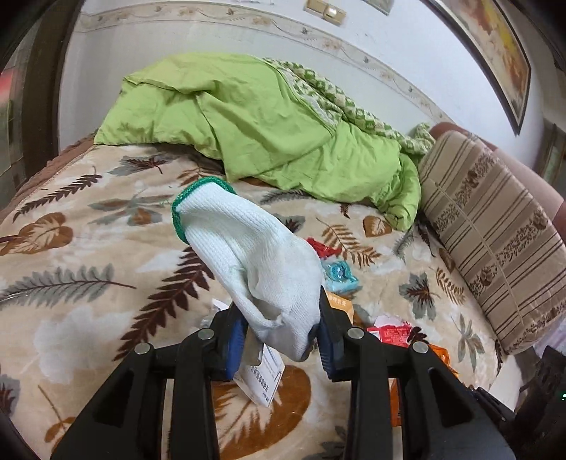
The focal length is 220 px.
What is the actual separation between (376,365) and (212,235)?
0.09 meters

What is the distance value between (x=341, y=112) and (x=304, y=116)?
204 mm

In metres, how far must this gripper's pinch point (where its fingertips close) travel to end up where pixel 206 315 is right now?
0.15

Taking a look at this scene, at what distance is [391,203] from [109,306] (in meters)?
0.80

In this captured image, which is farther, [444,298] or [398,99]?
[398,99]

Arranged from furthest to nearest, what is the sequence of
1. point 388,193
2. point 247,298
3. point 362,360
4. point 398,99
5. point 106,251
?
1. point 398,99
2. point 388,193
3. point 106,251
4. point 247,298
5. point 362,360

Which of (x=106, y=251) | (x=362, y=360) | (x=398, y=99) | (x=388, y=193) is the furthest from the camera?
(x=398, y=99)

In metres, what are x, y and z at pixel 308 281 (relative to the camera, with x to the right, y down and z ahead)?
(0.012, 0.020, 0.095)

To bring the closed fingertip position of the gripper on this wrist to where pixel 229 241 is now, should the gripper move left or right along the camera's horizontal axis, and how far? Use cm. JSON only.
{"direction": "left", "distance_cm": 2.5}

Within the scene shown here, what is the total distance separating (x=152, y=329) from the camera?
0.19 meters

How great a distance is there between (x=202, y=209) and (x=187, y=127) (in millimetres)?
436

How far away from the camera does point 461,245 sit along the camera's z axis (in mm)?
540

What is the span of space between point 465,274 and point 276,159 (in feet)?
2.30

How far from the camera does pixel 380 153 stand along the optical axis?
0.63 metres

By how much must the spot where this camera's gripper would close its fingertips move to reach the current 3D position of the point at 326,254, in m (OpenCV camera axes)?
(0.076, -0.003, 0.234)

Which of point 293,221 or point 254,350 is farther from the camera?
point 293,221

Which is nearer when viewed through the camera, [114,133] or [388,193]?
[114,133]

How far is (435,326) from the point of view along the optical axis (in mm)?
328

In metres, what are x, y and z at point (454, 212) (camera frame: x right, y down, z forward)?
(0.583, -0.080, 0.565)

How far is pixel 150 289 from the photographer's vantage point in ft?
0.73

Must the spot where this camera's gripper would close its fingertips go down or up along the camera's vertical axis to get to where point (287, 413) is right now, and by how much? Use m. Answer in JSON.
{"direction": "down", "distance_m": 0.144}

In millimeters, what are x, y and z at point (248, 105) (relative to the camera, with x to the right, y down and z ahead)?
(-81, -312, 449)

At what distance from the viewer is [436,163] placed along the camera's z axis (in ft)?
2.00

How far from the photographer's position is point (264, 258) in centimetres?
9.6

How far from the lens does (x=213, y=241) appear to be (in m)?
0.10

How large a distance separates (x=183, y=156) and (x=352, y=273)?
48.5 cm

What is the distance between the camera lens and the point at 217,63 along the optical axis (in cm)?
44.4
